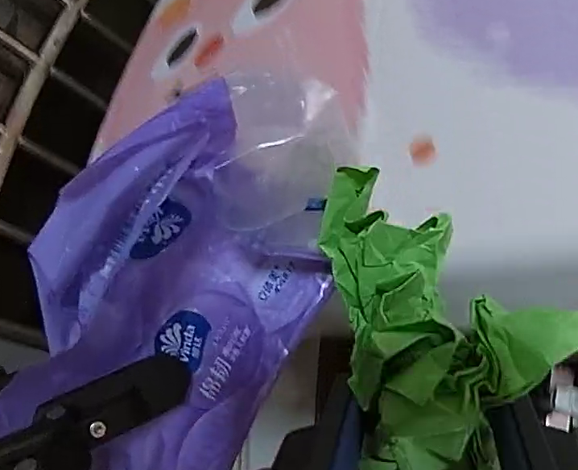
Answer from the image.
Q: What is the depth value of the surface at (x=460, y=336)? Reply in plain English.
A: Looks like 9.7 cm.
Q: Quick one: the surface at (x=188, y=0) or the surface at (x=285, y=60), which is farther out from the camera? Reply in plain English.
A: It's the surface at (x=188, y=0).
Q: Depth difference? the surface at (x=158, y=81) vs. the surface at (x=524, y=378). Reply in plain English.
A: Around 35.2 cm, I think.
